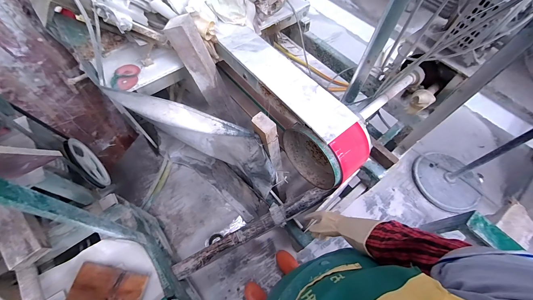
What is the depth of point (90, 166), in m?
0.806
